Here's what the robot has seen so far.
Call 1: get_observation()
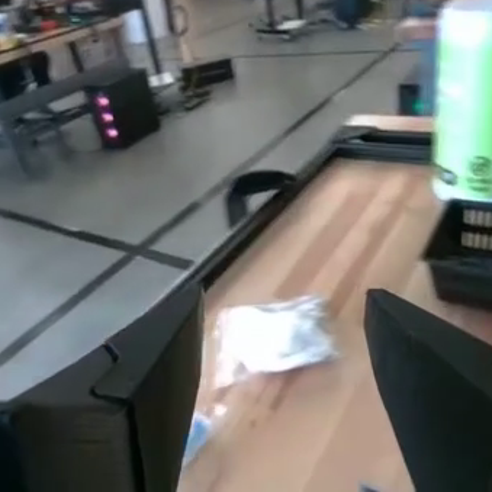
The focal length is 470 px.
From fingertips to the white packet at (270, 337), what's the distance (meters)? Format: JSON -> {"estimate_m": 0.304}
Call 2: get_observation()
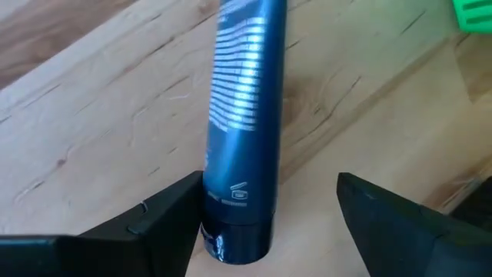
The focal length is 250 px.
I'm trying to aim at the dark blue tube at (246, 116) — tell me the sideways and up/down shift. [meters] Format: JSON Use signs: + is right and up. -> {"right_m": -0.011, "up_m": 0.034}
